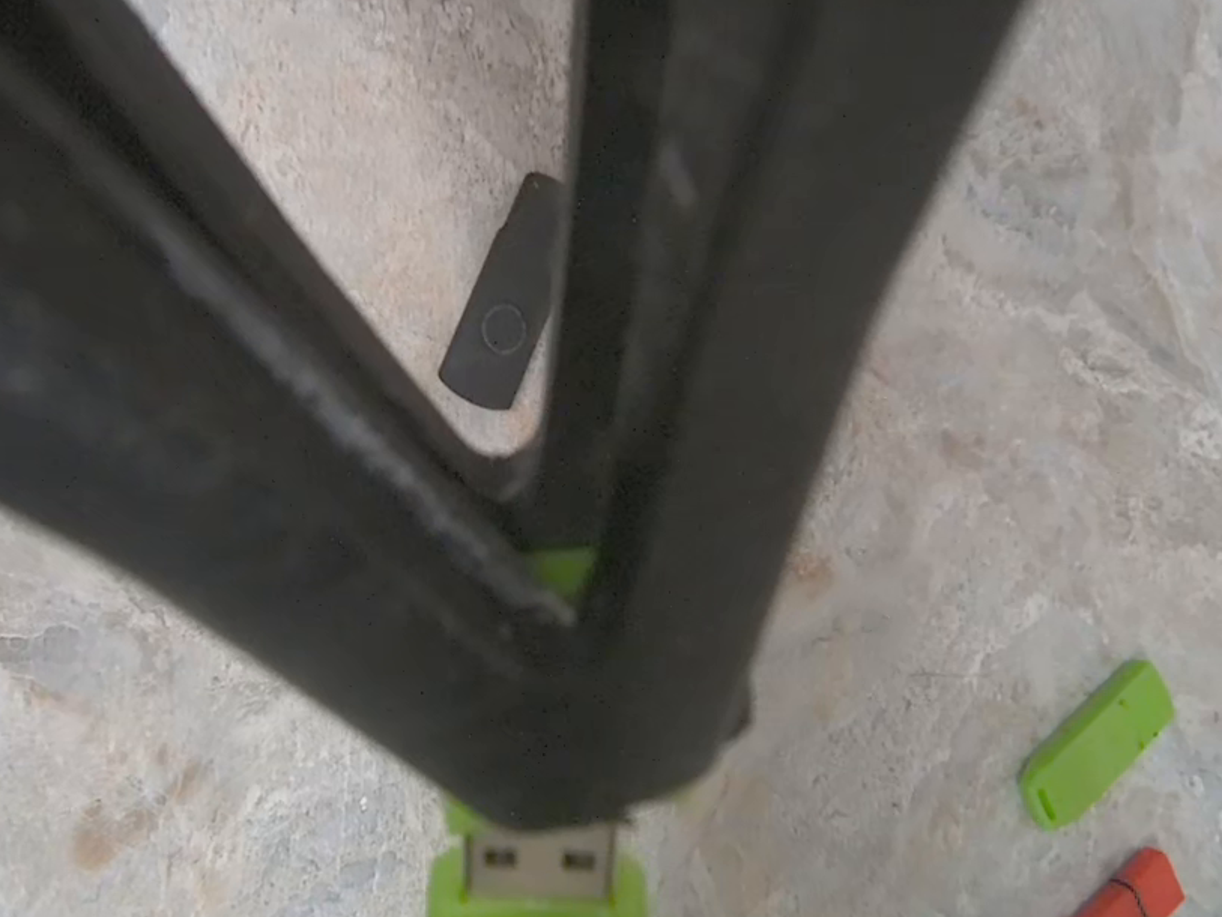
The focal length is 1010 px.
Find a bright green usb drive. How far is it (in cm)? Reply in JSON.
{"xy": [1105, 734], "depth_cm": 29.9}
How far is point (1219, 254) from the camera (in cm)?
33.6
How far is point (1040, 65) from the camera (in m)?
0.31
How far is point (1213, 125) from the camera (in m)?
0.34
